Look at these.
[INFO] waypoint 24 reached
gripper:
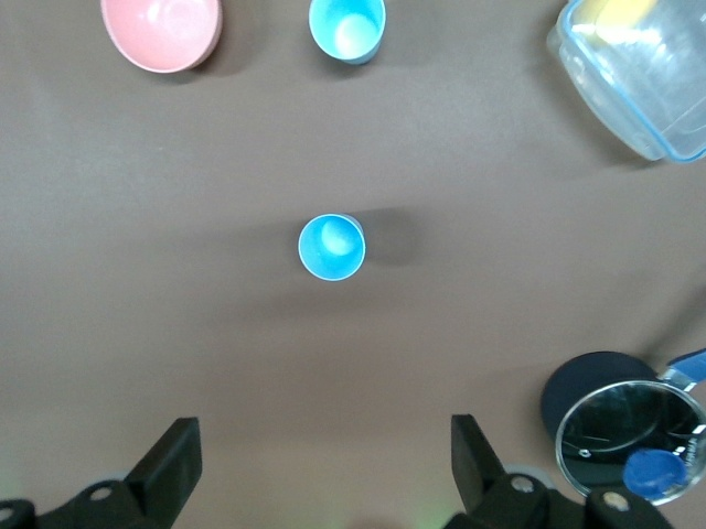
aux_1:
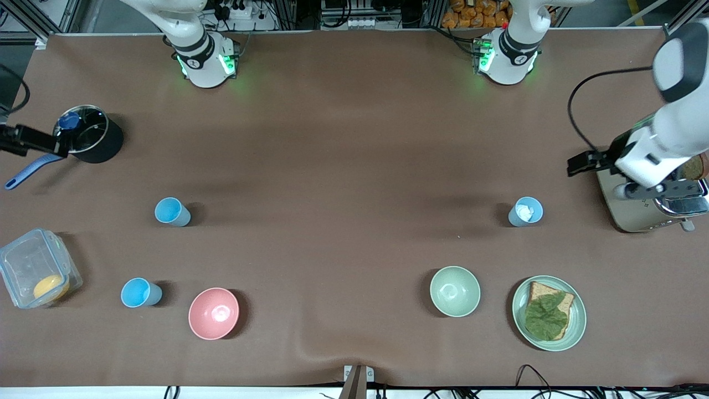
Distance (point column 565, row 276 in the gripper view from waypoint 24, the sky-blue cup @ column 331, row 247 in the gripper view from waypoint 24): 30.3 cm
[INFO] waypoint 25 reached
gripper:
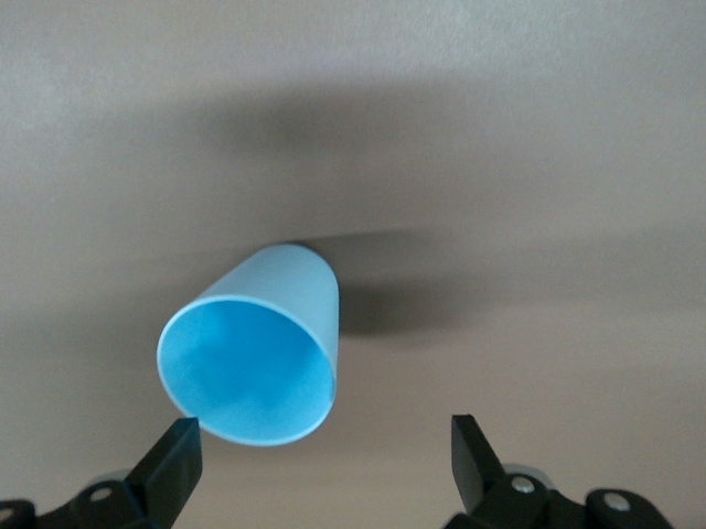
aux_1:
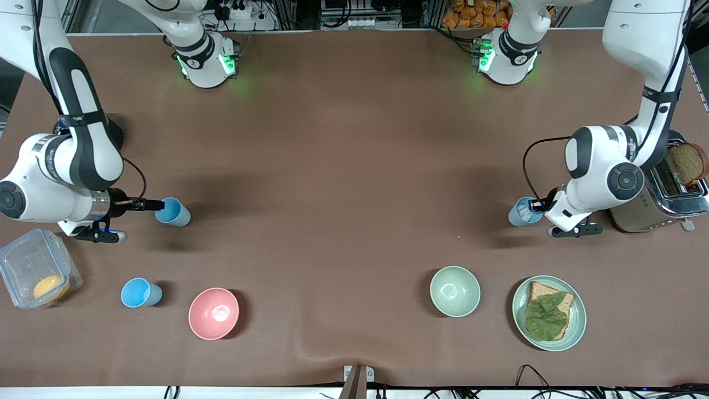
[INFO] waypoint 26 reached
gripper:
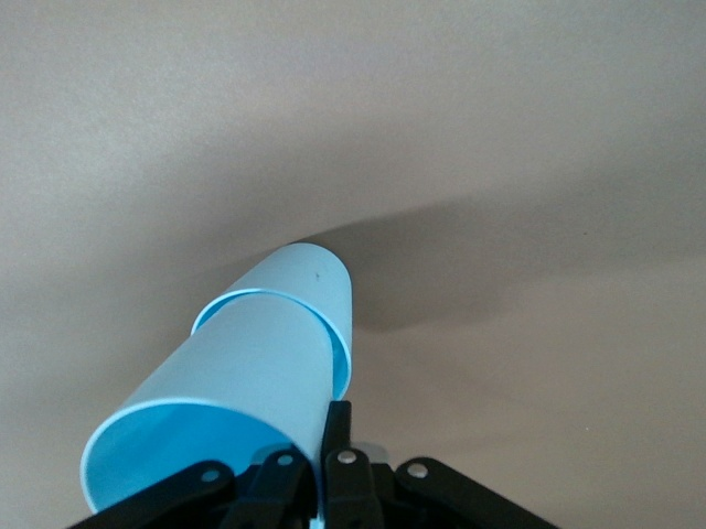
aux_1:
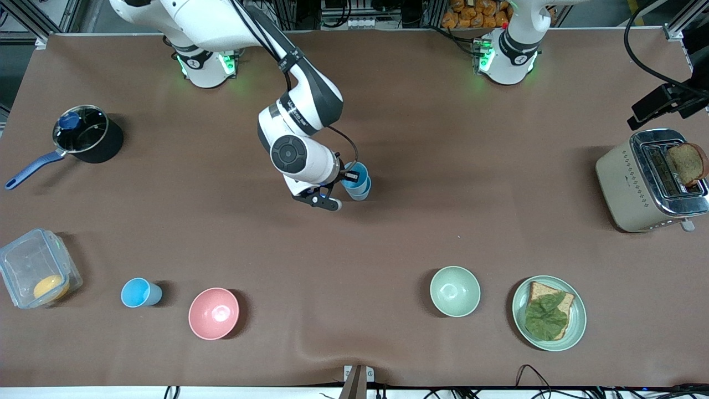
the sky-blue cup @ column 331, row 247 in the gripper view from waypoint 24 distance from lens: 56.6 cm
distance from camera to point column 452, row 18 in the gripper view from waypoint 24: 48.5 cm
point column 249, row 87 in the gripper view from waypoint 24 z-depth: 53.3 cm
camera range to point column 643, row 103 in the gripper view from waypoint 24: 42.9 cm
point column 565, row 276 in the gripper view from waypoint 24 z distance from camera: 54.2 cm
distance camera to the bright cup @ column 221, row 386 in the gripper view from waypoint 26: 11.7 cm
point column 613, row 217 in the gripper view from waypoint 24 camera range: 51.7 cm
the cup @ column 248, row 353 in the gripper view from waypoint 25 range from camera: 23.0 cm
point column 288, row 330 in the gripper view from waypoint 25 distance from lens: 25.2 cm
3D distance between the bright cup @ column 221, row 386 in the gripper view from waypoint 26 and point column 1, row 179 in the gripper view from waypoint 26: 25.6 cm
